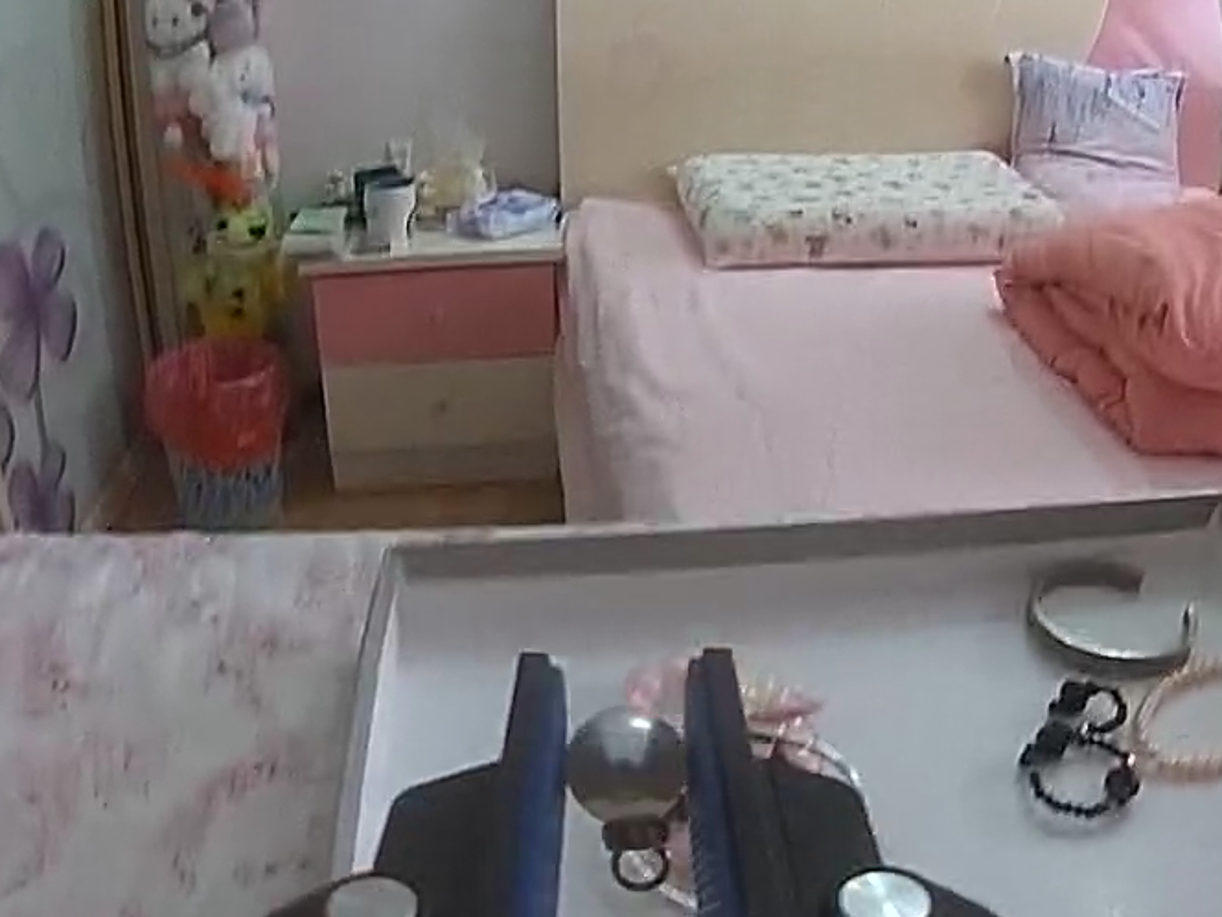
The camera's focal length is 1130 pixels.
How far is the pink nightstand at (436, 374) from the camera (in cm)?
210.1
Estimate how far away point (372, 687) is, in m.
0.320
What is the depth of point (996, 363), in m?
1.466
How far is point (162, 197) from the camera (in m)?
1.988
